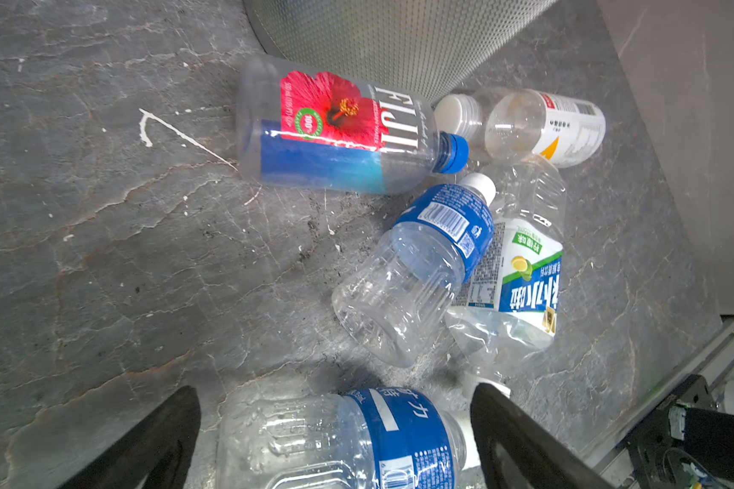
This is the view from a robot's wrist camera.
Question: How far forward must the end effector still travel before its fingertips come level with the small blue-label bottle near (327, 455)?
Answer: ~1.6 cm

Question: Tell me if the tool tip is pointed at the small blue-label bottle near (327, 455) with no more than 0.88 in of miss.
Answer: No

